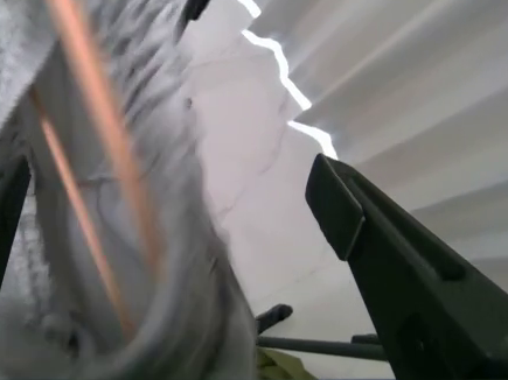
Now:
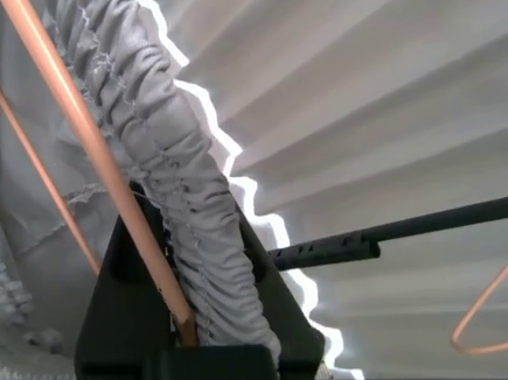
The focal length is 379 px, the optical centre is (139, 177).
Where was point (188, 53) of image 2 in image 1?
[311, 95]
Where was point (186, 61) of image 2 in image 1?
[308, 103]
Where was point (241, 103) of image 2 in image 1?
[371, 151]
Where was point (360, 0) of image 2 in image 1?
out of view
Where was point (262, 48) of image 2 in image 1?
[401, 94]
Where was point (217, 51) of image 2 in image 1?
[346, 95]
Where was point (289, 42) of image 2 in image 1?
[437, 89]
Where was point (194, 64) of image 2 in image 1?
[317, 107]
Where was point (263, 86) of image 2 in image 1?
[400, 135]
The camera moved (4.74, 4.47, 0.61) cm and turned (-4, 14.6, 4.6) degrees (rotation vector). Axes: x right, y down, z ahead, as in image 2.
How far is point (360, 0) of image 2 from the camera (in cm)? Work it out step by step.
Match in image 1: out of view, so can't triangulate
Depth ≈ 93.0 cm
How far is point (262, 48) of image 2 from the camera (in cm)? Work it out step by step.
Match in image 1: (401, 94)
Lens distortion: small
With the camera's turn undone = (401, 94) rotated by (4, -14.6, -4.6) degrees = (273, 63)
Disparity in y = 63 − 48 = 15 px
Pixels from centre = 63 − 177 = -114 px
Depth = (focal length × move down − pixels from centre × move ahead) ÷ disparity = (379 × 4.47 − (-114) × 0.61) ÷ 15 = (1694.13 − (-69.54)) ÷ 15 = 1763.67 ÷ 15 = 117.6 cm
